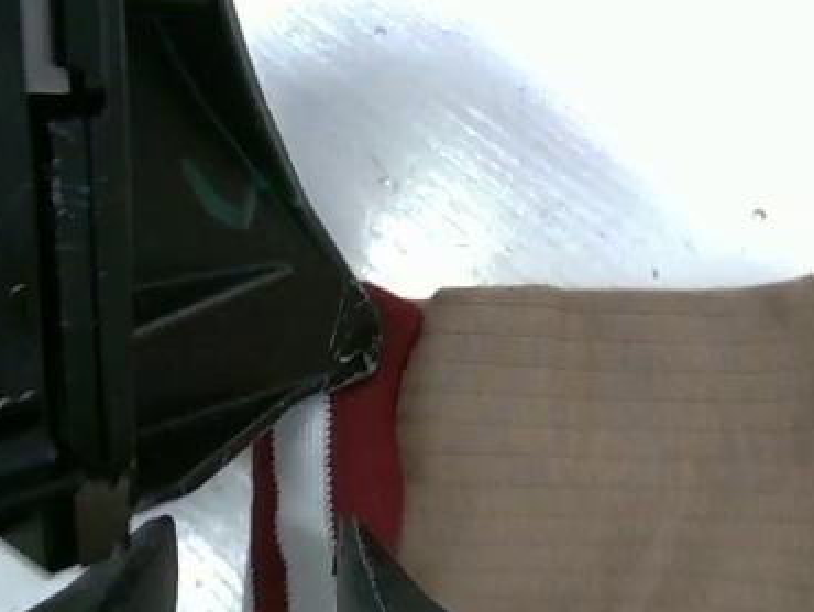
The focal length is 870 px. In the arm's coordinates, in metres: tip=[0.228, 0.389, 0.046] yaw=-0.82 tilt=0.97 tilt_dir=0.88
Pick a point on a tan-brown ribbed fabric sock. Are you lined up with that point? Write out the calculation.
Tan-brown ribbed fabric sock: pixel (709, 485)
Where the gripper would land, going straight down: (294, 536)
Offset right in the picture ≈ 0.084 m
Offset up in the picture ≈ 0.011 m
Picture right, in the arm's axes = (cos(yaw), sin(yaw)) = (cos(-0.82), sin(-0.82)) = (0.682, -0.731)
Picture up, in the arm's axes = (-sin(yaw), cos(yaw)) = (0.731, 0.682)
Move = offset right × picture right + offset up × picture up = 0.084 × (0.682, -0.731) + 0.011 × (0.731, 0.682) = (0.065, -0.054) m
New position = tip + move = (0.228, 0.389) + (0.065, -0.054) = (0.293, 0.335) m
Length of the move = √(0.065² + (-0.054)²) = 0.085 m
Lined up (within 0.02 m)? 0.085 ≥ 0.02, so no
